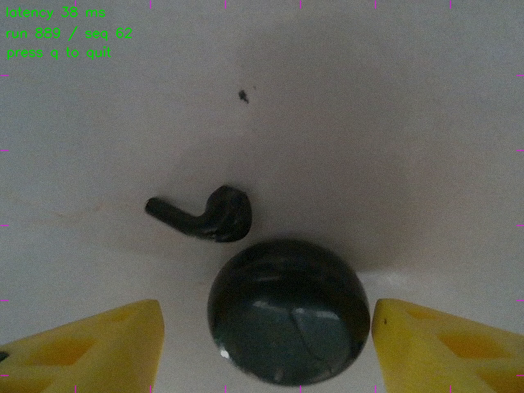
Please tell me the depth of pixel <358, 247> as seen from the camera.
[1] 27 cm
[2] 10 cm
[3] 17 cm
2
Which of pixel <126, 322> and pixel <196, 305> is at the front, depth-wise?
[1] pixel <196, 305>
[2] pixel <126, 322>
2
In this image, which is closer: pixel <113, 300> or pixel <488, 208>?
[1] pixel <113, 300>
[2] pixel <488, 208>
2
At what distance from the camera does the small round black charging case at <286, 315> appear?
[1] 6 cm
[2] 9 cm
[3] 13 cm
2
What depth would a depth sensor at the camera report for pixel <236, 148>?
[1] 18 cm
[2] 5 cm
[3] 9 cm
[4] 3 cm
3
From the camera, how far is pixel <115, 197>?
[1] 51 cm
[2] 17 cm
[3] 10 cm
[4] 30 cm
3
